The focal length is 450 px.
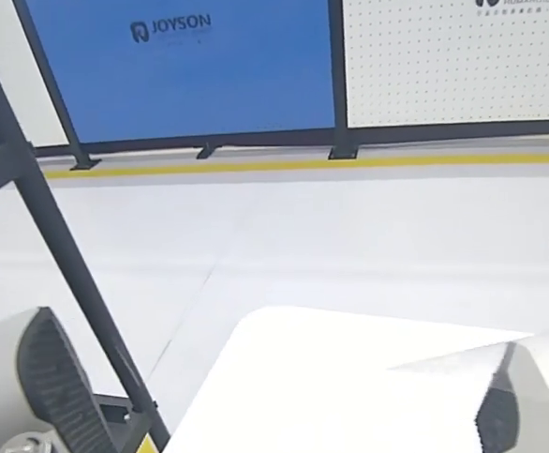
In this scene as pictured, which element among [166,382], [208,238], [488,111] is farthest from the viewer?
[488,111]

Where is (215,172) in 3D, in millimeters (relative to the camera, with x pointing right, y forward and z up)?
(-283, 2283, 260)

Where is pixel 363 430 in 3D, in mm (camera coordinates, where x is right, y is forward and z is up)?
(56, 259, -124)

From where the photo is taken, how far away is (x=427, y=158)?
6.849ft

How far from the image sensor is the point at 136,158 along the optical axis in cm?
259.3

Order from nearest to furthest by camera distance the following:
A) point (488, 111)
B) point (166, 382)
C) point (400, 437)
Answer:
point (400, 437) → point (166, 382) → point (488, 111)

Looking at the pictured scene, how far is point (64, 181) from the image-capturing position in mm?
2454

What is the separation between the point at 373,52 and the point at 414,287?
1.154 metres

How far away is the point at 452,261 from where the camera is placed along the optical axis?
1404mm

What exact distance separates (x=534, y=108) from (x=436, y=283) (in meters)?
1.128

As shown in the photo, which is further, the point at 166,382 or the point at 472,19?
the point at 472,19

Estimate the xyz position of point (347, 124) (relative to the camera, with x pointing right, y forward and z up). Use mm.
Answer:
(338, 2209, 465)

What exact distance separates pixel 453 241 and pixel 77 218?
5.194ft

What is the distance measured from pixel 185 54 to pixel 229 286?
4.105ft

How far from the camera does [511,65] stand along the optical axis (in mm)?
1940

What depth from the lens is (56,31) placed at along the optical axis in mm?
2241

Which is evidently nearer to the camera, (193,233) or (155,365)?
(155,365)

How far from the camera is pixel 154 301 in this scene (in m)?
1.430

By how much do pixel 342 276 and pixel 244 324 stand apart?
3.544 ft

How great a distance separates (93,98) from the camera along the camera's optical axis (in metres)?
2.382

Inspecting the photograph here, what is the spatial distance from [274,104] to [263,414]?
2074 millimetres

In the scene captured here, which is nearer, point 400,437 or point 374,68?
point 400,437

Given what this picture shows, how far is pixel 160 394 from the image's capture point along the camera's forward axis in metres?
1.078
